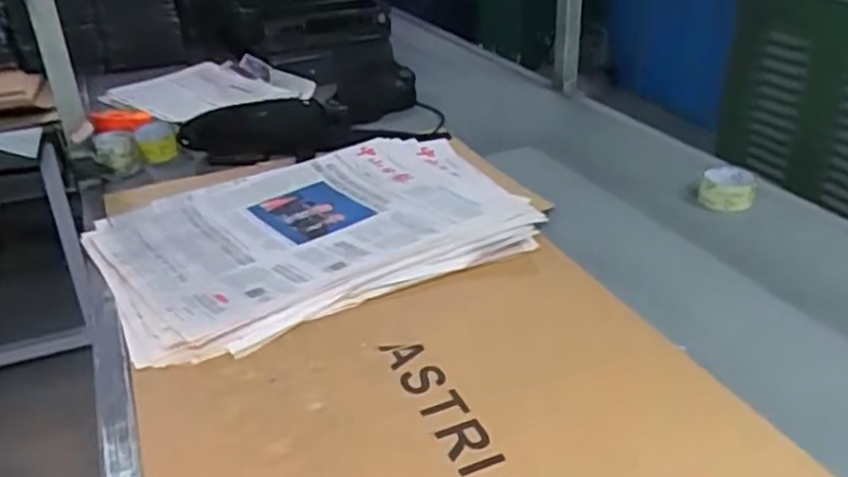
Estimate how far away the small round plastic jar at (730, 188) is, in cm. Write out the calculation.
Edge pixels: (698, 187), (756, 187)
Real size ≈ 9.5 cm
Size in pixels = 756 - 698 = 58 px
Focal length ≈ 710 px
Distance = focal length × real size / size in pixels = 710 × 9.5 / 58 = 116.3 cm
